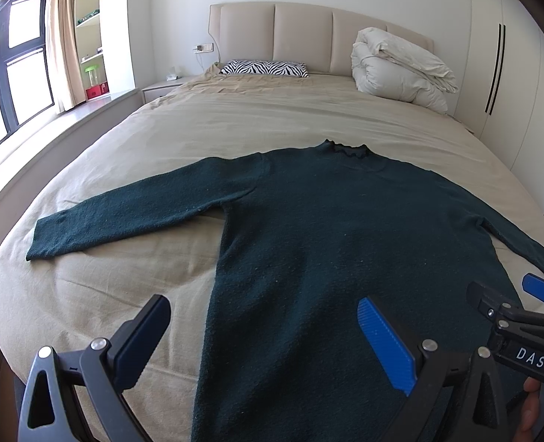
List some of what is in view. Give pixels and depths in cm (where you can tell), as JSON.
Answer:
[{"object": "folded white duvet", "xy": [400, 69], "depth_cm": 93.5}, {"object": "beige bed", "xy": [263, 121], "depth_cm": 58.6}, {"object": "window ledge", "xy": [32, 136]}, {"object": "zebra pillow", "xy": [265, 70], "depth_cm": 131.9}, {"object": "upholstered headboard", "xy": [300, 35], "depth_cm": 132.0}, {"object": "dark green long-sleeved sweater", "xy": [330, 233], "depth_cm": 28.3}]

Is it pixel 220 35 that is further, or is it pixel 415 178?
pixel 220 35

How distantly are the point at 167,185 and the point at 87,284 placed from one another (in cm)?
18.5

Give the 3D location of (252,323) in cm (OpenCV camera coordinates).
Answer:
(-1.7, 9.3, 19.2)

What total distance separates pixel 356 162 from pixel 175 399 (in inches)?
18.66

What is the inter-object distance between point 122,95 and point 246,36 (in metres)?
1.090

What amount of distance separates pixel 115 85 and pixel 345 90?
198.0cm

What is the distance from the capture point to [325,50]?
138.1cm

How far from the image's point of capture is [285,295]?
217 mm

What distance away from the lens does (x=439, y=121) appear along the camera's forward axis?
0.873 meters

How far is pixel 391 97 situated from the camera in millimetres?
1065

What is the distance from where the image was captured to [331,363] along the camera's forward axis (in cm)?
16.6

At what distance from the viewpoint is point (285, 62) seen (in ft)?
4.550

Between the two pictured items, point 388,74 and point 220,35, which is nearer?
point 388,74

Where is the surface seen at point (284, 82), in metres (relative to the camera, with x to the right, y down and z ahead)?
(0.076, -0.800, 1.135)

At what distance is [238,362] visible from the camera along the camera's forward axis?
16.3cm

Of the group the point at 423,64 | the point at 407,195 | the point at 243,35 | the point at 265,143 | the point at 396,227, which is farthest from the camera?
the point at 243,35

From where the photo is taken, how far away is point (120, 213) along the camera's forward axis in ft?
0.876
